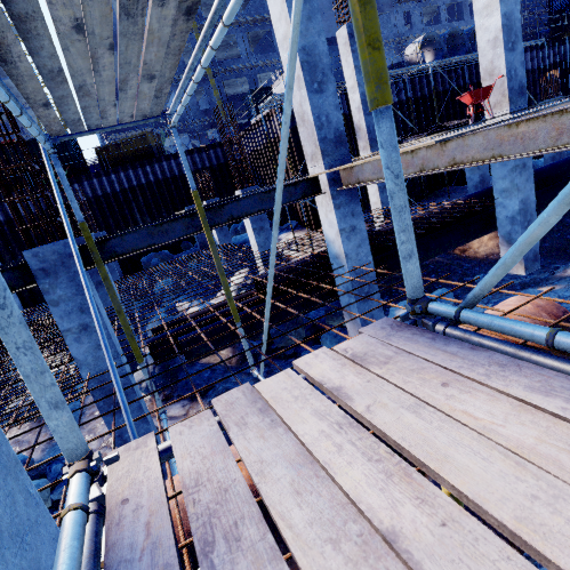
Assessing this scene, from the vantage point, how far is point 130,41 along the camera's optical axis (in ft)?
8.64

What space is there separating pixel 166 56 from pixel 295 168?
49.0 ft

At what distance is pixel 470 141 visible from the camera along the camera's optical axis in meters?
4.39

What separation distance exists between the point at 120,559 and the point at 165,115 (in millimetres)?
4960

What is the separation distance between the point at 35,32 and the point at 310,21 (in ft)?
17.6

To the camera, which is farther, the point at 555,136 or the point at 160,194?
the point at 160,194

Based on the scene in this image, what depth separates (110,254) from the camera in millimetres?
5700

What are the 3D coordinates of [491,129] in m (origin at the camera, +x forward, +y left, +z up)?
(4.12, -2.27, 1.71)

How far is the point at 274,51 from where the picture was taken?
40364 millimetres

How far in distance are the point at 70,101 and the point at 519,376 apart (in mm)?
4057

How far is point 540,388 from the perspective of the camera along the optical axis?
1062mm

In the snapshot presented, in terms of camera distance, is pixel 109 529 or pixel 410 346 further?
pixel 410 346

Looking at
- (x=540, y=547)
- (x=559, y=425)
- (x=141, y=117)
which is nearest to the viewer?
(x=540, y=547)

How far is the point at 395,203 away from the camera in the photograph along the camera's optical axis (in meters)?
1.58

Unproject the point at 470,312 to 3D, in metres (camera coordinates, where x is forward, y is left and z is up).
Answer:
(1.46, -0.73, -0.11)

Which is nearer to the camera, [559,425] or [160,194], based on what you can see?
[559,425]

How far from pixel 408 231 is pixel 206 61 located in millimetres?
2368

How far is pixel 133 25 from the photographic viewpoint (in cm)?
243

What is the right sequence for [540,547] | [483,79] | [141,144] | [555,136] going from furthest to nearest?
[141,144] → [483,79] → [555,136] → [540,547]

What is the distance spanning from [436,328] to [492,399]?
22.3 inches

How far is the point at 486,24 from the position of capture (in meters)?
8.26

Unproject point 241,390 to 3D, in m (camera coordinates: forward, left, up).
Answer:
(1.50, 0.18, -0.43)

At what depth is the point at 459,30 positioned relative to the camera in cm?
1998
